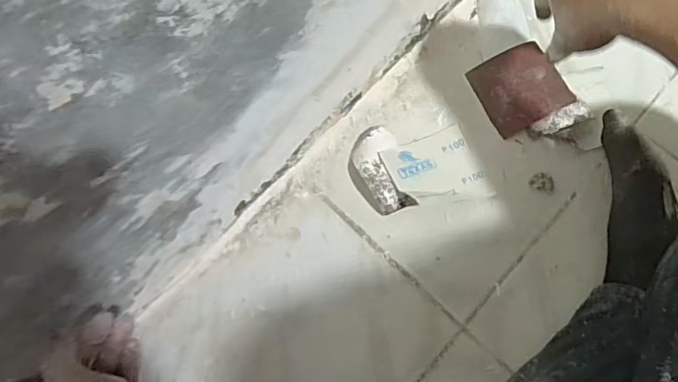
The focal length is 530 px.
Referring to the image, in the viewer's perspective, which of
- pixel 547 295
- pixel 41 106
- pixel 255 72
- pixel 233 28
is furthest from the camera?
pixel 547 295

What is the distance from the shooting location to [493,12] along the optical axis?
2.085ft

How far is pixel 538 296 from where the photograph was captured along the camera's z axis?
539 mm

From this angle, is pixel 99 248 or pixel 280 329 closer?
pixel 99 248

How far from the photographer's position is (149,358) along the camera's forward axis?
22.63 inches

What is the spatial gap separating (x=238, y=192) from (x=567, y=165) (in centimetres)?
35.8

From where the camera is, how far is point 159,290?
605 mm

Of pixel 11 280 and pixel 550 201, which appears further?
pixel 550 201

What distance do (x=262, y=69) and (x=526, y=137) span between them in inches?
12.24

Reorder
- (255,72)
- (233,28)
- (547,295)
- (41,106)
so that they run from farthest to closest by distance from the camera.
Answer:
(547,295)
(255,72)
(233,28)
(41,106)

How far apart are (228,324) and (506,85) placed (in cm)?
40.2

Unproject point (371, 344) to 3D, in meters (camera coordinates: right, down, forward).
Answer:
(0.035, 0.154, 0.546)

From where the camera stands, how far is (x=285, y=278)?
580 millimetres

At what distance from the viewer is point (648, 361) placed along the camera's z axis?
403 millimetres

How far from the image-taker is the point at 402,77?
64.3 cm

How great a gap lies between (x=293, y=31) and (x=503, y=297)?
33.4 cm

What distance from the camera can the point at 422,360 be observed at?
21.11 inches

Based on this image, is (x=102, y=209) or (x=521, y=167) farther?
(x=521, y=167)

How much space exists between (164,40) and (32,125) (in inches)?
3.47

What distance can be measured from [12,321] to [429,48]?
0.491 m

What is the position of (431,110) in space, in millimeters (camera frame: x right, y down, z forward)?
(111, -95, 619)

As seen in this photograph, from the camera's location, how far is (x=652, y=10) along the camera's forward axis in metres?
0.331

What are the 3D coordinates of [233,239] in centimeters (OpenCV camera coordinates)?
(-11.1, 5.2, 60.7)
